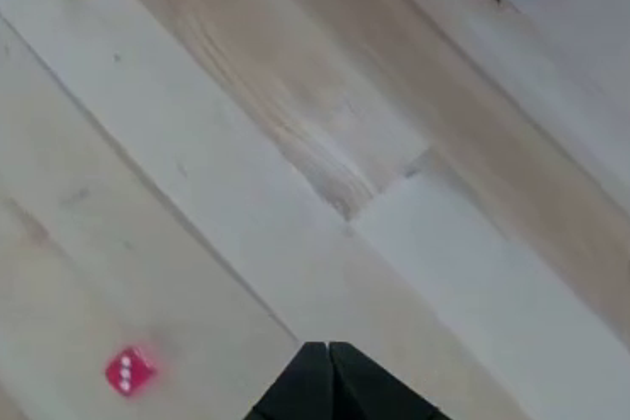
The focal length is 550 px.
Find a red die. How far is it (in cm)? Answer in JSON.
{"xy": [129, 371], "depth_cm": 19.6}
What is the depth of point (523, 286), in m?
0.206
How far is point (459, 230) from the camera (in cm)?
20.8
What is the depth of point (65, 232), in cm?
21.3
